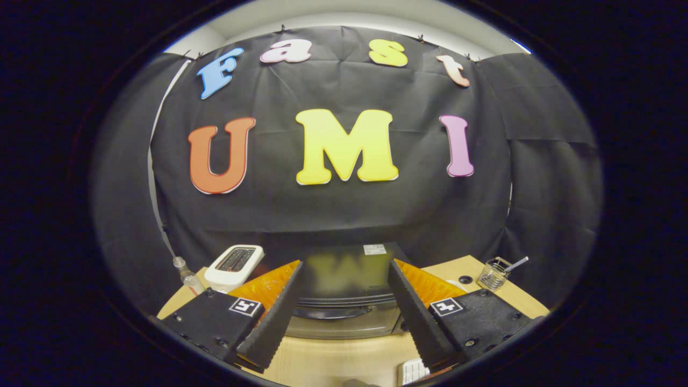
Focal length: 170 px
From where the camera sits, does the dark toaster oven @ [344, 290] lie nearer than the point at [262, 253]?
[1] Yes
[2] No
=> [1] Yes
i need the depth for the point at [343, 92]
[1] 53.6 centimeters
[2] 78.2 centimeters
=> [1] 53.6 centimeters
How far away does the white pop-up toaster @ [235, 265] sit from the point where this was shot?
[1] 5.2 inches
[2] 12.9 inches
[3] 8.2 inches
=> [2] 12.9 inches
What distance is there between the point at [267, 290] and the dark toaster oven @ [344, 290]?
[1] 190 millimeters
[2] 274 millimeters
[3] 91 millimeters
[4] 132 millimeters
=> [1] 190 millimeters
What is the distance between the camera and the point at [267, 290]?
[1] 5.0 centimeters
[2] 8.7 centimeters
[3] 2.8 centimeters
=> [2] 8.7 centimeters
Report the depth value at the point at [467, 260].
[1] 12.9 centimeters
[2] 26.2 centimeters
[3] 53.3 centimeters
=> [3] 53.3 centimeters
